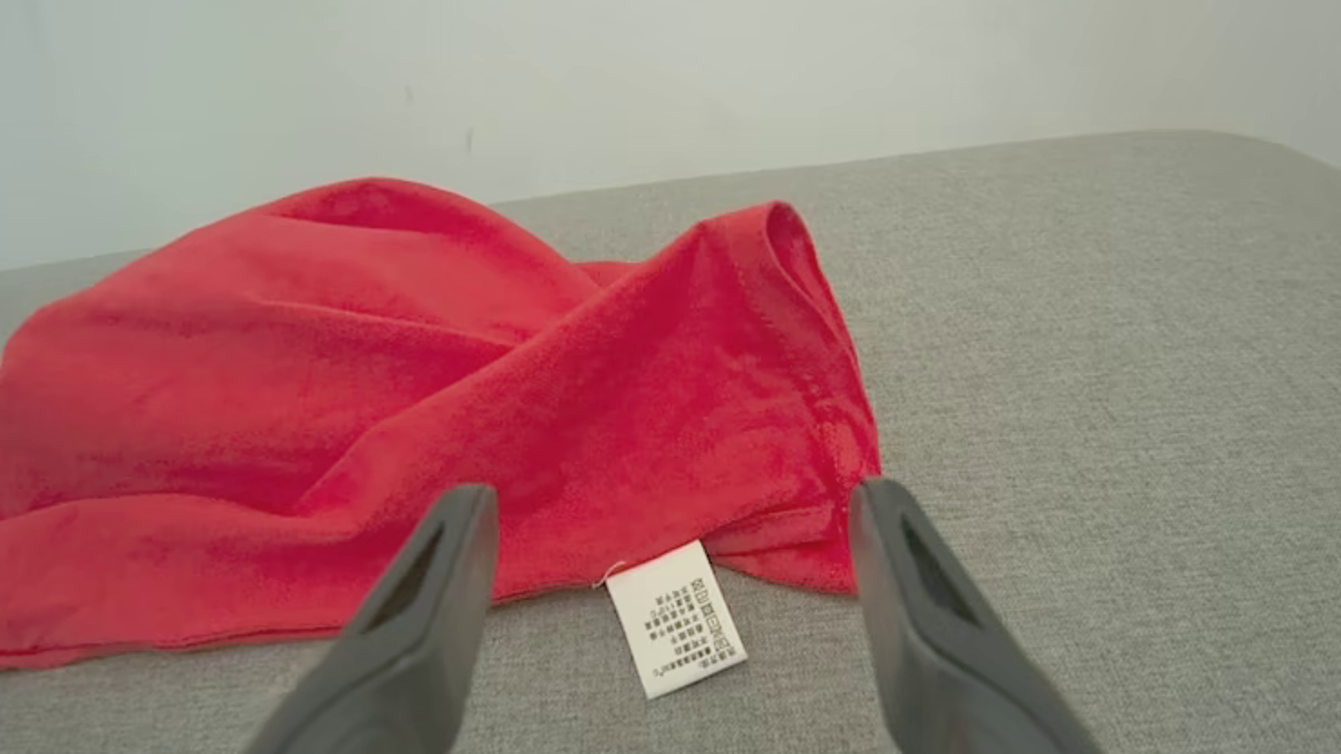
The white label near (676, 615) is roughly 2.5 cm across.
